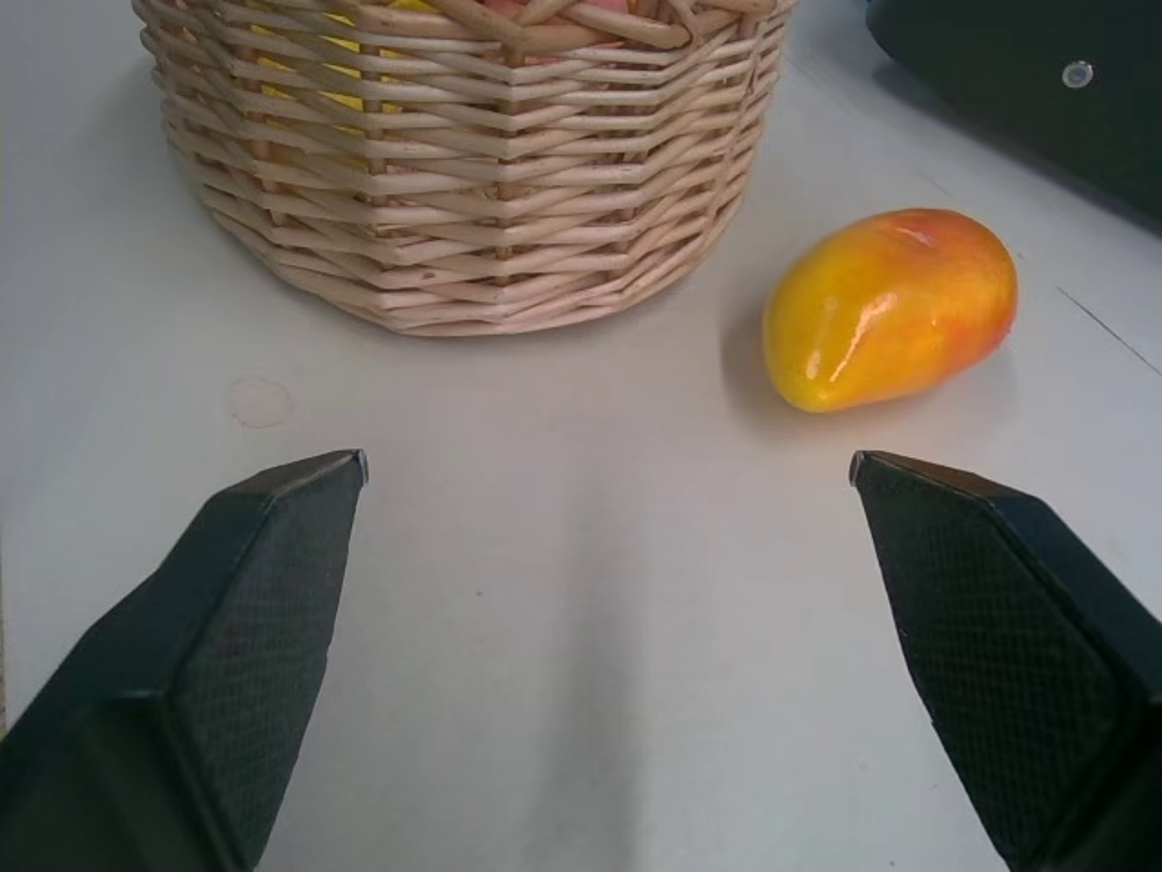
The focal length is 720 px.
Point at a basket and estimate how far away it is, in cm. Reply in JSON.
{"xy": [471, 164], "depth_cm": 17.2}
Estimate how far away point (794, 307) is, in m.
0.213
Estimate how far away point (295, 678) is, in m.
0.075
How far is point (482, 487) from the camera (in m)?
0.191
